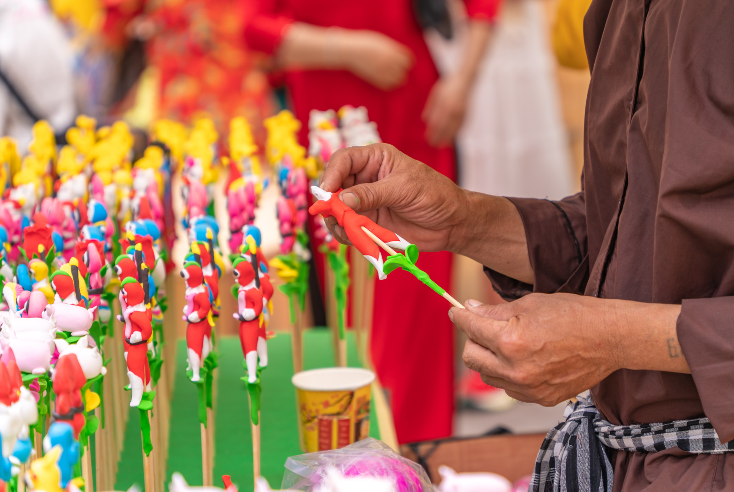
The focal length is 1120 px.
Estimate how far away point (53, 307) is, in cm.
84.3
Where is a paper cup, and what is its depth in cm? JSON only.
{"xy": [333, 406], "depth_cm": 105.6}
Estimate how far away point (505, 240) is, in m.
1.044
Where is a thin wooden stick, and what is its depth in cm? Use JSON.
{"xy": [395, 252], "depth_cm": 87.0}
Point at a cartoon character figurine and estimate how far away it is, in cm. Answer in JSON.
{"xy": [249, 317], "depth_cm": 93.0}
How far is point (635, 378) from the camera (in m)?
0.870
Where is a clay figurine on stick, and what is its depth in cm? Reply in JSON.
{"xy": [374, 239], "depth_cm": 87.9}
